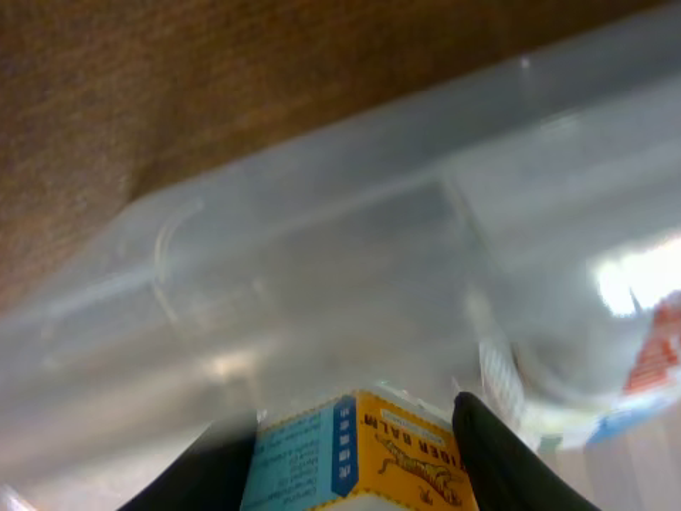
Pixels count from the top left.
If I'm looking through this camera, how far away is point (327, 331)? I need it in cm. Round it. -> 15 centimeters
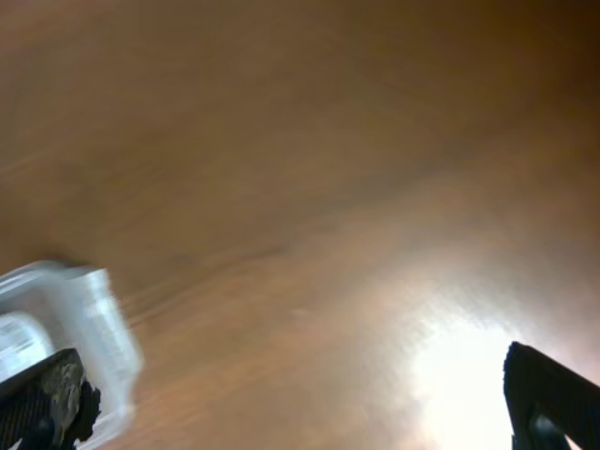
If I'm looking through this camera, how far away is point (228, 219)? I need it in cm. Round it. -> 38 centimeters
